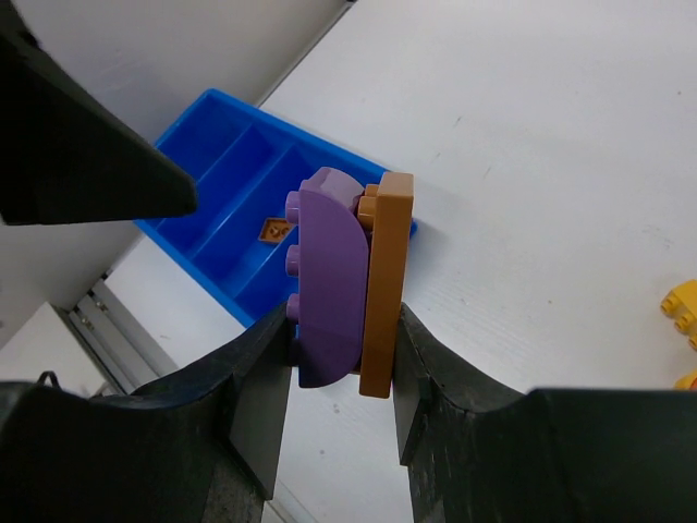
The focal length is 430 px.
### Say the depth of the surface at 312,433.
The camera is 407 mm from the surface at 312,433.

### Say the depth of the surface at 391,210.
The camera is 111 mm from the surface at 391,210.

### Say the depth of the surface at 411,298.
The camera is 436 mm from the surface at 411,298.

